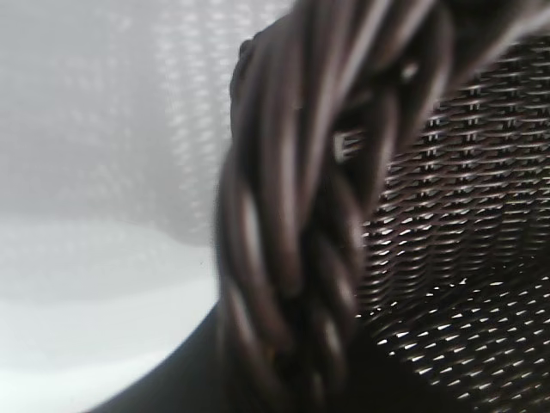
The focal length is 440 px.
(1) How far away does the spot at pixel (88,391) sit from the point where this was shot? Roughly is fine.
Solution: ~23 centimeters.
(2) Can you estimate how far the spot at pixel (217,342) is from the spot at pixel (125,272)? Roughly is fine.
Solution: ~15 centimeters.
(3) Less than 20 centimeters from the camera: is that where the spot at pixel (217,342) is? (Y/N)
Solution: Y.
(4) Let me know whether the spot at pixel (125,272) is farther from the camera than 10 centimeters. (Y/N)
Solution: Y.
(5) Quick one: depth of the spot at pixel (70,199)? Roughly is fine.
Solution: ~19 centimeters.
